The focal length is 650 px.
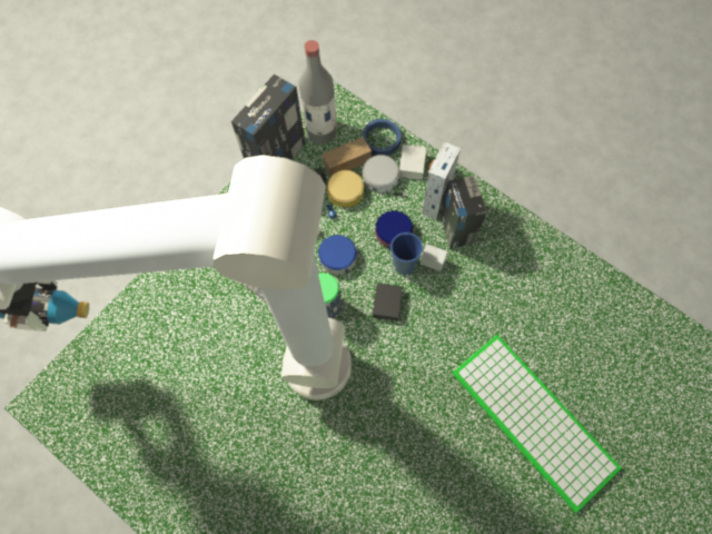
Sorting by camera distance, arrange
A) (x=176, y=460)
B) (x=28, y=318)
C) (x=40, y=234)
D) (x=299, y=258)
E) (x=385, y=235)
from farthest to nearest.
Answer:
(x=385, y=235) → (x=176, y=460) → (x=28, y=318) → (x=40, y=234) → (x=299, y=258)

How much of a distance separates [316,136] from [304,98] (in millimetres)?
134

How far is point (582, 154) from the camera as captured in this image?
2.651 m

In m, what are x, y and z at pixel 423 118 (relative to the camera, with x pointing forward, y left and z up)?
(2.729, -0.283, 0.624)

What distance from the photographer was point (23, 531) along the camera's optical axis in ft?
7.080

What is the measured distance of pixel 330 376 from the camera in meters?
1.216

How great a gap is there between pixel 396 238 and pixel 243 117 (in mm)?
406

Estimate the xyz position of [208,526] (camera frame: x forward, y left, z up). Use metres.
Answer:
(1.263, 0.282, -0.498)

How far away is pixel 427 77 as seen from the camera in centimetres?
280.8

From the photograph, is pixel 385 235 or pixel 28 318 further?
pixel 385 235

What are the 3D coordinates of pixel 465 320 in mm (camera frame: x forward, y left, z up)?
(1406, -238, -117)

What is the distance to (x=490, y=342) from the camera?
1.373 m

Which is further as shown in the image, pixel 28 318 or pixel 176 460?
pixel 176 460

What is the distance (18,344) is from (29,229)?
5.850 feet

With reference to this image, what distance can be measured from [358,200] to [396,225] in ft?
0.376

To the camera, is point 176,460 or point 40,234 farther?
point 176,460

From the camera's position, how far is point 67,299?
1.187 meters

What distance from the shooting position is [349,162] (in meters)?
1.520

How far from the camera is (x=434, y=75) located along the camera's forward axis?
2.812m

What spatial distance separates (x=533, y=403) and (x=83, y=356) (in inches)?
37.08

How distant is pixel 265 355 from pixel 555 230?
0.711m

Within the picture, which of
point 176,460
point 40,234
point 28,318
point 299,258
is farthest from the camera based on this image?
point 176,460

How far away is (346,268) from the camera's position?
4.688 feet
